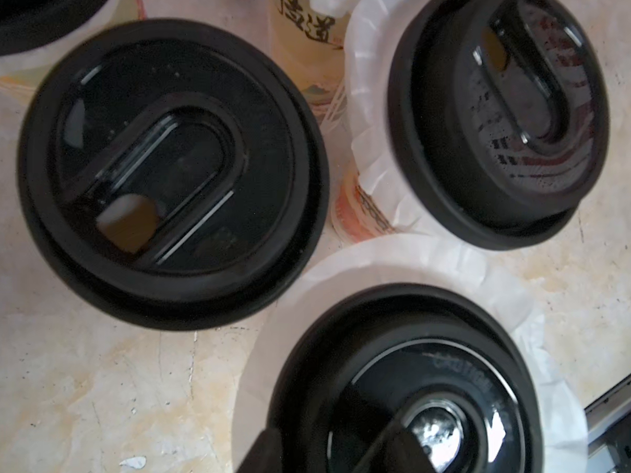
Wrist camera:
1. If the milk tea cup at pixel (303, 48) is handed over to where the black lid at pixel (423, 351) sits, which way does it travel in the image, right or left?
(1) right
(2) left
1
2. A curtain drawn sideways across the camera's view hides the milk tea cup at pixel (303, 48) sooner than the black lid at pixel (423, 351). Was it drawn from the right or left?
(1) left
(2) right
1
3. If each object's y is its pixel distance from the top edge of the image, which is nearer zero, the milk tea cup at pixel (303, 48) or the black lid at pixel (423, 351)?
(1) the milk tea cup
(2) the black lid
1
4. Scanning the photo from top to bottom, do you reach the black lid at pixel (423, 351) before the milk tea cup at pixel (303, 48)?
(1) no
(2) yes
1
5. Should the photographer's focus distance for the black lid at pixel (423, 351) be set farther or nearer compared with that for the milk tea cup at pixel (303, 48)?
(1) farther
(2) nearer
2
